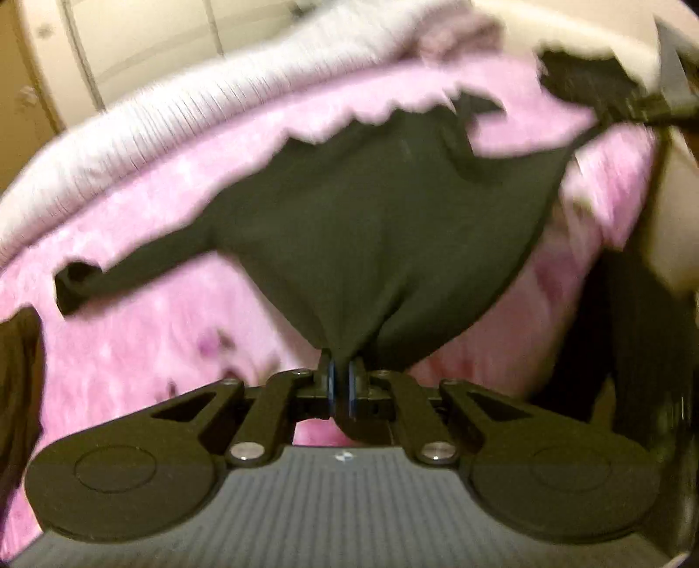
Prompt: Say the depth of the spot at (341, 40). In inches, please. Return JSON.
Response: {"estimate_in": 36.0}

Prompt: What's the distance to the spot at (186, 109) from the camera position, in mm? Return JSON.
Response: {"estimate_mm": 674}

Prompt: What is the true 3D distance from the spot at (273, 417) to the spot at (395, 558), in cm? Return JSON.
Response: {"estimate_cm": 4.6}

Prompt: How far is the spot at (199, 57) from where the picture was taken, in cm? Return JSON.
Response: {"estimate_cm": 160.4}

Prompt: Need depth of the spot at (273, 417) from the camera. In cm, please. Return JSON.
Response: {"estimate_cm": 7.3}

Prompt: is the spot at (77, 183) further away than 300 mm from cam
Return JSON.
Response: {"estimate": true}

